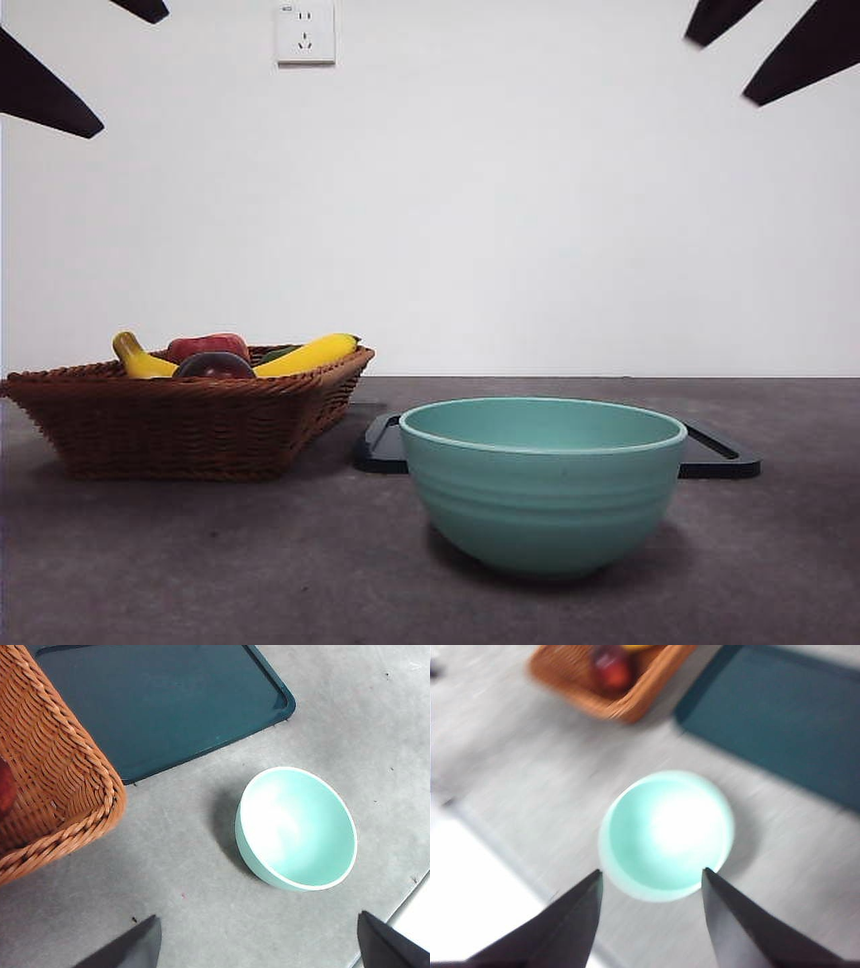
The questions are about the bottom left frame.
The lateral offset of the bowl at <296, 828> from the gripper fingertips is 4 centimetres right.
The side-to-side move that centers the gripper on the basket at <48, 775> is 16 centimetres left.
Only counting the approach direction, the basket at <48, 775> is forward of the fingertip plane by 18 centimetres.
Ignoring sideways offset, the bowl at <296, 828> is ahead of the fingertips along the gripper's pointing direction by 28 centimetres.
